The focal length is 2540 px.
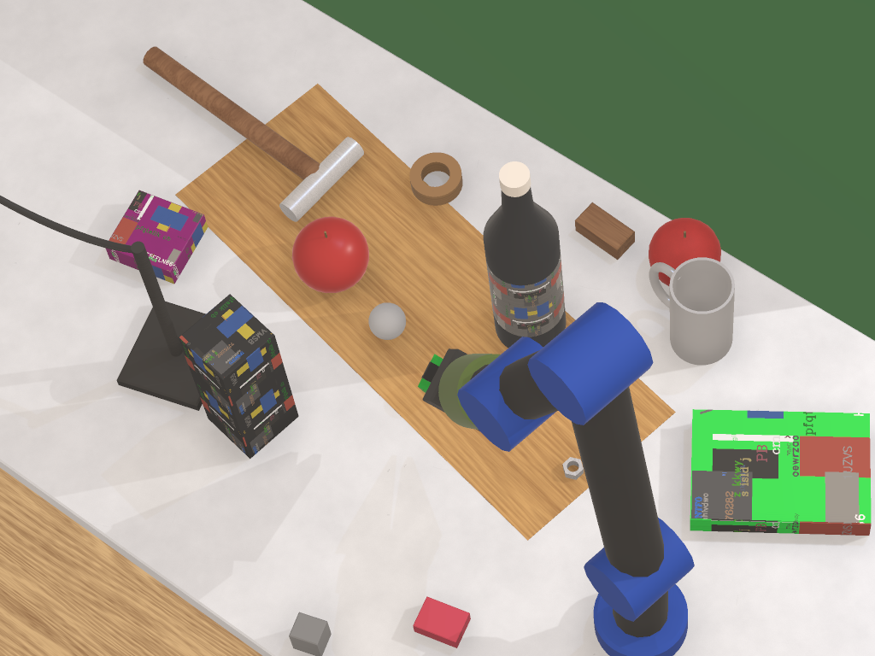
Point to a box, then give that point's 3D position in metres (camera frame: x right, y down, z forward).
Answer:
(159,234), at (-0.303, -0.102, 2.762)

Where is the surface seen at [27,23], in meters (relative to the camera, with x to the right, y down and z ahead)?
(-0.476, -0.354, 2.947)

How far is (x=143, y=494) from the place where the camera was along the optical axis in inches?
104.22

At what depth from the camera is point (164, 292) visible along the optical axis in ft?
9.057

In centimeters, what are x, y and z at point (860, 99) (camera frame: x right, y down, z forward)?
(48.0, -26.0, 288.4)

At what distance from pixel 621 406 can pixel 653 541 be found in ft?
0.768

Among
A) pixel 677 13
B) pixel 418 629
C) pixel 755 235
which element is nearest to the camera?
pixel 418 629

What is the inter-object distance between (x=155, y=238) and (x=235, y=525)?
1.135 feet

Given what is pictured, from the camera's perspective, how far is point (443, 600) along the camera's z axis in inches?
100.88

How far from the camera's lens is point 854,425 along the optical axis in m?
2.584

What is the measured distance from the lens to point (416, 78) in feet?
9.402

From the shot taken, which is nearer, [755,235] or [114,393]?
[114,393]

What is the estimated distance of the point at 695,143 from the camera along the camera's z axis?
322.1cm

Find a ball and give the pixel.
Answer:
[387, 321]

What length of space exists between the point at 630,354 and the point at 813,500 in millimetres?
528

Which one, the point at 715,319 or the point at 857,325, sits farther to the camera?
the point at 857,325

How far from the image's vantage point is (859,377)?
2.642 m

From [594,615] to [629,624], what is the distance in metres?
0.051

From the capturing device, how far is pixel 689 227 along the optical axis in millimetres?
2664
